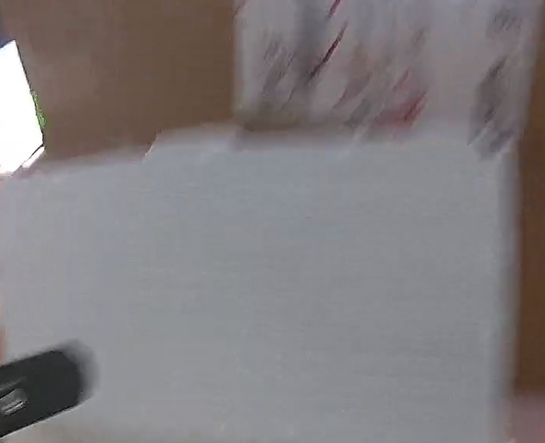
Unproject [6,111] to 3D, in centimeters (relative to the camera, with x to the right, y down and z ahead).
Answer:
(-124.4, -56.9, 252.0)

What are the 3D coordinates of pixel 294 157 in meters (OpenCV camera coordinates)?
(0.007, -0.019, 0.170)

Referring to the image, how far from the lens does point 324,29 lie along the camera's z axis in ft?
0.761

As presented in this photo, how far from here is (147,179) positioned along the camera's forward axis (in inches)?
7.34

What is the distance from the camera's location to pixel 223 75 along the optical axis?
0.255 meters

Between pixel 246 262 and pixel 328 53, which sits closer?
pixel 246 262

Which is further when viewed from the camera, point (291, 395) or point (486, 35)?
point (486, 35)

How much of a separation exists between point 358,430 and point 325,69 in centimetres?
14.7

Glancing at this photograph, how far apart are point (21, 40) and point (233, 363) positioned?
21.3 centimetres

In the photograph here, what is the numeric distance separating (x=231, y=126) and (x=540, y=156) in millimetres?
137

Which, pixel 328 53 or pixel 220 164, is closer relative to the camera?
pixel 220 164

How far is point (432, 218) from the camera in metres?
0.159

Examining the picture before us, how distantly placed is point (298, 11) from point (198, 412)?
16.4 cm

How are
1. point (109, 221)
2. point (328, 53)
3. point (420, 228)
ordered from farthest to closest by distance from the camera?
point (328, 53), point (109, 221), point (420, 228)

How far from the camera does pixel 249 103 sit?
0.258m

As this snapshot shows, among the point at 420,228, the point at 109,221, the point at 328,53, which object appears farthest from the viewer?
the point at 328,53

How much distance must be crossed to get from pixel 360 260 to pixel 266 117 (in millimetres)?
113

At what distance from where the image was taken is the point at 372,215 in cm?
16.4

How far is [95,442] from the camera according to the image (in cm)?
20.0

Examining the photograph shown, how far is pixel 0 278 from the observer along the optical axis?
21.0 centimetres

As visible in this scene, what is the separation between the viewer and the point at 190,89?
264mm

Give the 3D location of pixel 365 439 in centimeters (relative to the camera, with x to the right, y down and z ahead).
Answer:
(2.9, 6.7, 16.9)

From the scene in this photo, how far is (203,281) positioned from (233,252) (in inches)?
0.55
